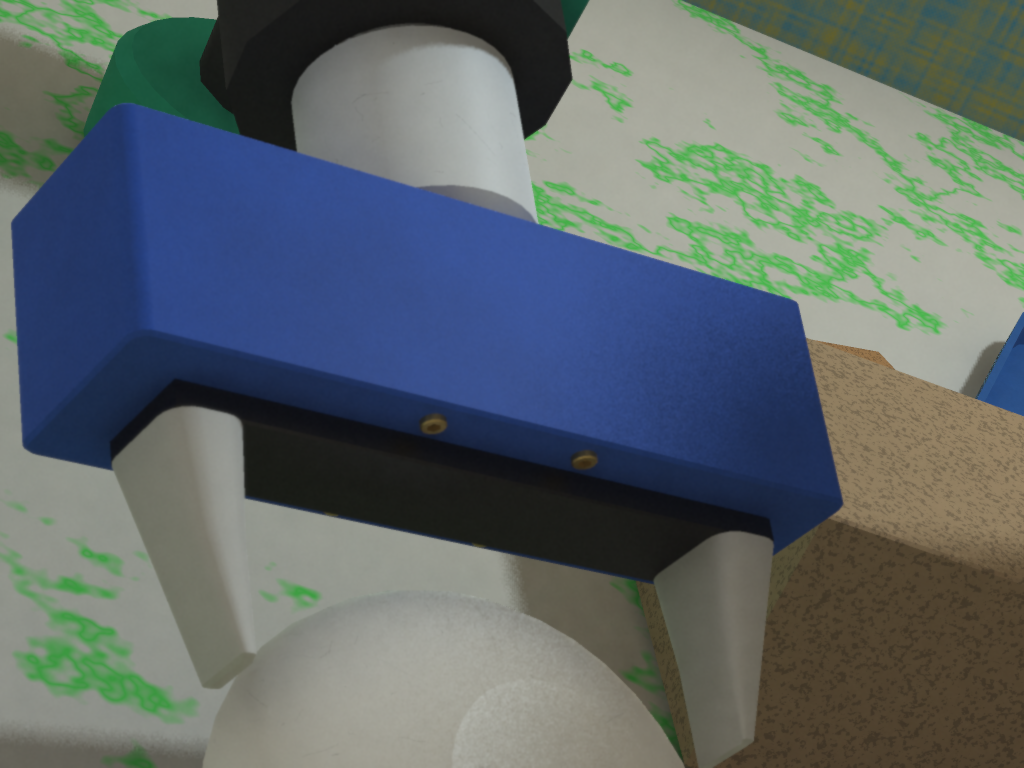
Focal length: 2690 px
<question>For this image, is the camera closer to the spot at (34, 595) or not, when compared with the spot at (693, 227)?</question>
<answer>Yes.</answer>
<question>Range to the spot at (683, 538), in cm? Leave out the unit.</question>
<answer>51.9</answer>
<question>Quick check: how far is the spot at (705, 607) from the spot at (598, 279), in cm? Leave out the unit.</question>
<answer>6.6</answer>
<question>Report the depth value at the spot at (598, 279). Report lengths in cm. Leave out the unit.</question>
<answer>51.8</answer>
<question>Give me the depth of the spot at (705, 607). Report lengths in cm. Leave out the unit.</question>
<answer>51.7</answer>
